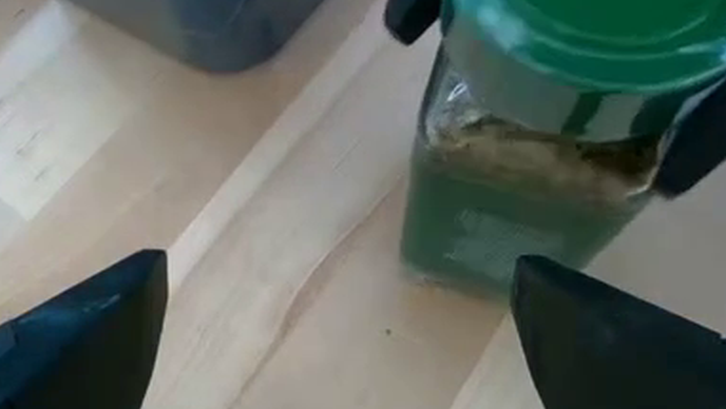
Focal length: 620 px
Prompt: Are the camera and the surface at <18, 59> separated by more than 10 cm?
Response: yes

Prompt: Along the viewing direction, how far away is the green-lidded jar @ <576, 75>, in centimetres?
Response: 8.3 cm

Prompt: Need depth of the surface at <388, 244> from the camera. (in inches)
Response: 7.4 in

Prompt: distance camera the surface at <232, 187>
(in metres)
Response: 0.198 m

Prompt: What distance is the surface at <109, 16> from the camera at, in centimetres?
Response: 22.2 cm

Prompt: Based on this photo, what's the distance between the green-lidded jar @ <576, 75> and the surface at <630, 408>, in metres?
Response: 0.042 m

